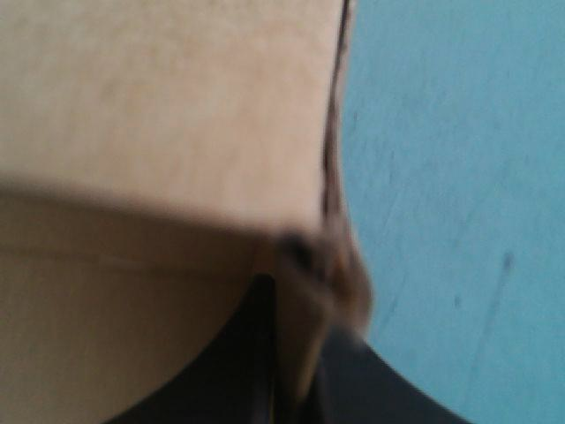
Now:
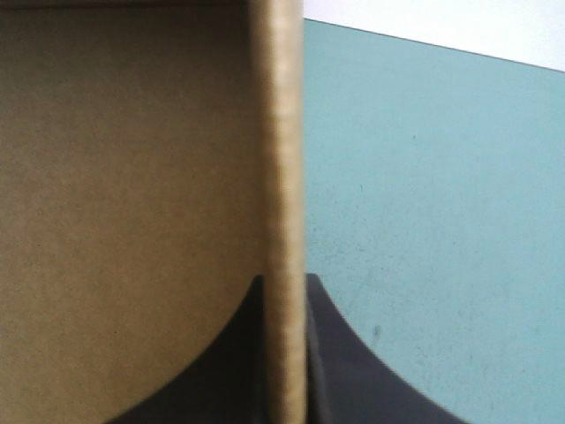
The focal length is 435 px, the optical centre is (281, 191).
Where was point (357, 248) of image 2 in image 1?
[513, 112]
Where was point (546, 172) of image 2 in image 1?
out of view
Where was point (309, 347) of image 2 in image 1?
on the gripper
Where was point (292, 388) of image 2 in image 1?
moved
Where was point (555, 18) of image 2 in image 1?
out of view
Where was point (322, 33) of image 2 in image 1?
out of view
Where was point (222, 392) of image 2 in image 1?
on the gripper
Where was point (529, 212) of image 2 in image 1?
out of view
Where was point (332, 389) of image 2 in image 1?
on the gripper
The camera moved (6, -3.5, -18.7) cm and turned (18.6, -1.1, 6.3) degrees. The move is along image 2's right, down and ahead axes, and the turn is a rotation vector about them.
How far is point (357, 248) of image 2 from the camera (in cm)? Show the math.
In image 1: (513, 112)
Lens distortion: small
With the camera's turn undone = (513, 112) rotated by (-18.6, 1.1, -6.3) degrees = (518, 229)
Parallax in x = 518 - 357 = 161 px
Pixels from centre = 518 - 281 = 237 px
Depth = (focal length · move right - pixels from centre · move ahead) / parallax = (435 · 6 - 237 · (-18.7)) / 161 = (2610 - (-4431.9)) / 161 = 7041.9 / 161 = 43.7 cm
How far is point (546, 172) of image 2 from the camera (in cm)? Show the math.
In image 1: out of view, so can't triangulate
Estimated depth ≈ 47.8 cm
